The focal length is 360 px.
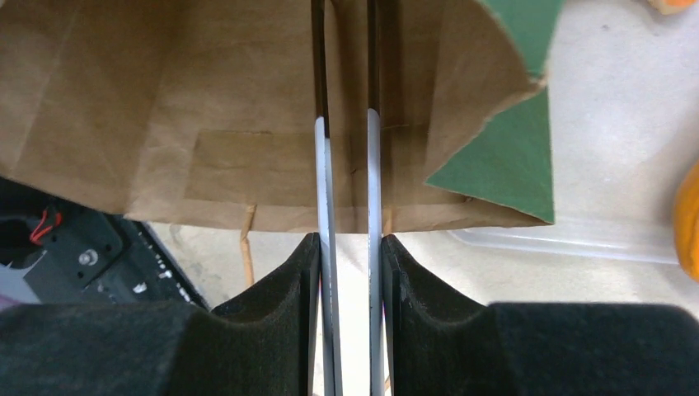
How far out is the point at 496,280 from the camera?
24.8 cm

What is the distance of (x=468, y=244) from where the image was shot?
249 millimetres

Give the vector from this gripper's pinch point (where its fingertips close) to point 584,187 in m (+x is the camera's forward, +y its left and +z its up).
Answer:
(0.080, -0.150, 0.026)

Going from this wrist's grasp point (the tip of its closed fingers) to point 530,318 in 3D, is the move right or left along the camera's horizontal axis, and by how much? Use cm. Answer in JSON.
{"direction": "right", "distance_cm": 1.8}

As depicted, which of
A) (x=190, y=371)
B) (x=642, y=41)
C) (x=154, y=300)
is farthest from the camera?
(x=154, y=300)

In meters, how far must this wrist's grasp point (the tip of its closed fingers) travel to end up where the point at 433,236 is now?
0.118

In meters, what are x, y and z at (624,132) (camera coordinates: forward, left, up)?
(0.222, -0.169, 0.044)

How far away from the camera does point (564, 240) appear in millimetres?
236

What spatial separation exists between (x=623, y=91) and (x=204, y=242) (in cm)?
31.9

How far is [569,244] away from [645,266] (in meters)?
0.048

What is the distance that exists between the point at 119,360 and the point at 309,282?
6.2 cm

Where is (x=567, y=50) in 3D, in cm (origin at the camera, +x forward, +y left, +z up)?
(22.4, -13.4, 9.7)

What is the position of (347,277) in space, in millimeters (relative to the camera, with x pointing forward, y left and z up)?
(271, 7, -57)

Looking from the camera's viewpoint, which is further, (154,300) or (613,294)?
(154,300)

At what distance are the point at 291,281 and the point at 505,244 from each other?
0.635 feet

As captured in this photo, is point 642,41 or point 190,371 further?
point 642,41

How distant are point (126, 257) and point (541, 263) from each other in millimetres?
332

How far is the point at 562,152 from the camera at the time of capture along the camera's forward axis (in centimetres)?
22.9

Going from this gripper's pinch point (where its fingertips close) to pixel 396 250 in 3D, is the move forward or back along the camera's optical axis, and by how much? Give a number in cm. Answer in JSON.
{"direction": "back", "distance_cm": 2.9}

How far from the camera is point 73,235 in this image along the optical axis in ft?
1.010

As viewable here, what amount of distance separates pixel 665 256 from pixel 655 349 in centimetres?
25.8

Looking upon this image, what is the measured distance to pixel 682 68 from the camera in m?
0.212

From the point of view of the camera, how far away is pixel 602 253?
0.760 feet

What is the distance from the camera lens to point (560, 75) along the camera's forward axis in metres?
0.226

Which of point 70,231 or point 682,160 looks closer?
point 682,160

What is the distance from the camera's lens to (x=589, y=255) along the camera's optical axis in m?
0.233

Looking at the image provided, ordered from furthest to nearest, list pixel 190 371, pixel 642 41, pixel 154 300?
1. pixel 154 300
2. pixel 642 41
3. pixel 190 371
